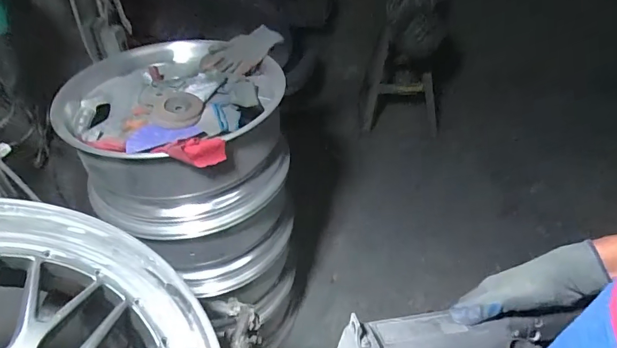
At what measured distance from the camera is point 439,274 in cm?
183.5

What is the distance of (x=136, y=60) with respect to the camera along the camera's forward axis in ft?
3.382

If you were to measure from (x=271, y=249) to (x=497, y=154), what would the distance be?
1385mm

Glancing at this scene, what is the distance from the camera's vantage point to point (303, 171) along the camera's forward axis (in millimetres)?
1838

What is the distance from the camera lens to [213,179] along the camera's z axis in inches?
33.28

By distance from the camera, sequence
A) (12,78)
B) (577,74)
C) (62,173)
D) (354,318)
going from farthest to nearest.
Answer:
1. (577,74)
2. (62,173)
3. (12,78)
4. (354,318)

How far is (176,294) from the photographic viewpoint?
56.8 cm

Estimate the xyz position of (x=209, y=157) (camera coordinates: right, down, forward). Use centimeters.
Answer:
(-18.3, -3.0, 77.2)

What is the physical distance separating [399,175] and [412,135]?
20.4 centimetres

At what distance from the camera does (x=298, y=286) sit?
145.8cm

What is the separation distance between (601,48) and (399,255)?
1162mm

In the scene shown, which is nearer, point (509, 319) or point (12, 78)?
point (509, 319)

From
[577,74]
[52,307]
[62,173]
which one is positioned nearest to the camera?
[52,307]

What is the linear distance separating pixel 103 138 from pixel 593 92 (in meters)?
1.961

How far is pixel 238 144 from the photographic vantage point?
2.662 feet

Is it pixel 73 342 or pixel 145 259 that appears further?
pixel 73 342

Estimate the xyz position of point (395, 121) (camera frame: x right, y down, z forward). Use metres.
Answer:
(0.413, -0.248, 1.978)

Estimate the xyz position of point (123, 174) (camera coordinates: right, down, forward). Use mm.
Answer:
(-361, 1, 814)

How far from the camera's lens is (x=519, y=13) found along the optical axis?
1.460 metres

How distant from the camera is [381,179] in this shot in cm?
198.8

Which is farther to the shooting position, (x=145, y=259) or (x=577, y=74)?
(x=577, y=74)

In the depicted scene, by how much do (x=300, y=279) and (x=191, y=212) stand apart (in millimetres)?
702

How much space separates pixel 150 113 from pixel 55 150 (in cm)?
47.1
